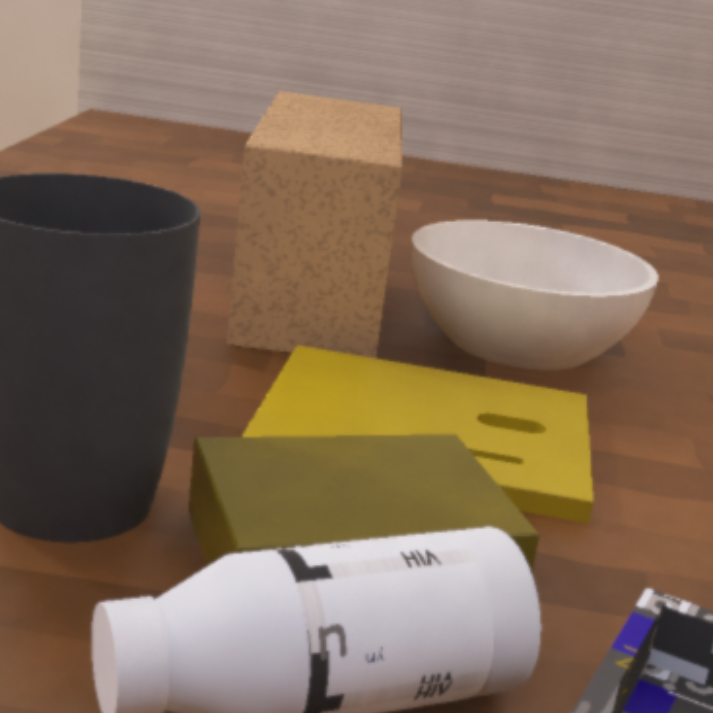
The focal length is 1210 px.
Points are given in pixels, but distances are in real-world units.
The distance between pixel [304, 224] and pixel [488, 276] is 15.7 cm.
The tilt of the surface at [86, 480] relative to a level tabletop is 81 deg.
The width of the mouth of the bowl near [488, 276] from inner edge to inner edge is 12.2 cm.
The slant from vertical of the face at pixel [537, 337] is 28 deg.
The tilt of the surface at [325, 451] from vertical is 90 deg.
